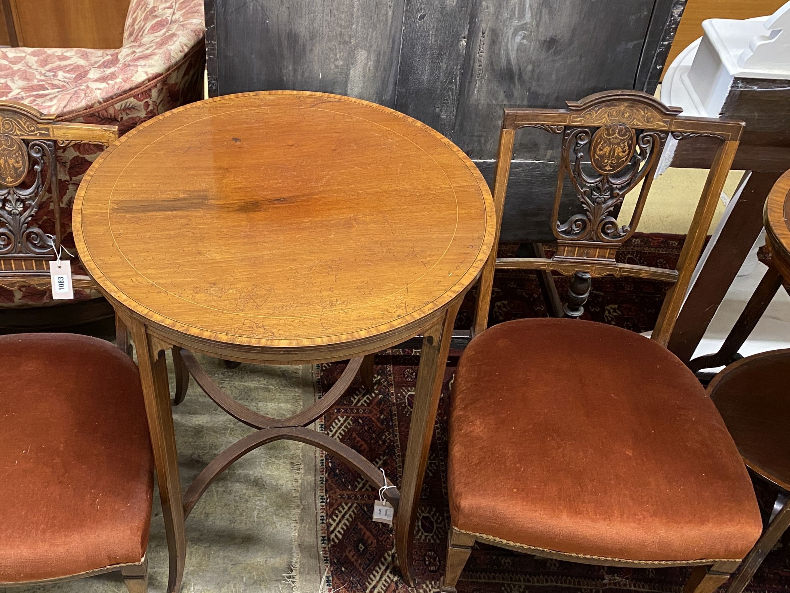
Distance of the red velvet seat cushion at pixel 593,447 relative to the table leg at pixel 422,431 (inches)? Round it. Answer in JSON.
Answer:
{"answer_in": 10}
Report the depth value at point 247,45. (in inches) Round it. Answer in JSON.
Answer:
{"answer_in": 68}
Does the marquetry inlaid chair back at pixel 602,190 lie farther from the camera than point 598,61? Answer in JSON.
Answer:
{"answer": false}
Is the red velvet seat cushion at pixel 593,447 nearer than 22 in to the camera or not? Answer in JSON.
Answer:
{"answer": false}
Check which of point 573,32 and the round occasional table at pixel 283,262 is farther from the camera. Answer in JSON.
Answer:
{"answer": "point 573,32"}
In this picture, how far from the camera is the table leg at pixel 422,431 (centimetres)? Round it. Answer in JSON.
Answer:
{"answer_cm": 142}
